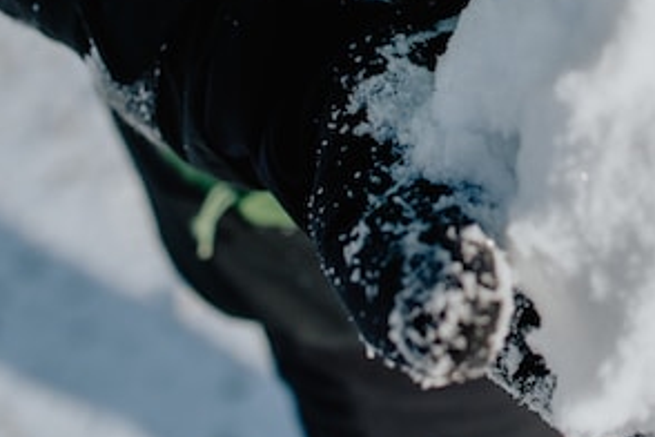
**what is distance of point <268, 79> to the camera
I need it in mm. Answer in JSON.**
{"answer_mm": 557}

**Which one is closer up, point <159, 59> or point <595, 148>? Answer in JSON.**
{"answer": "point <595, 148>"}

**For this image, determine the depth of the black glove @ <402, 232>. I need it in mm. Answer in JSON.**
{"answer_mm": 492}

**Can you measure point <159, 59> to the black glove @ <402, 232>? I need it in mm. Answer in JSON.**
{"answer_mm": 124}

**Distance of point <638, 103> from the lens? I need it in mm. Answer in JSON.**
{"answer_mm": 496}

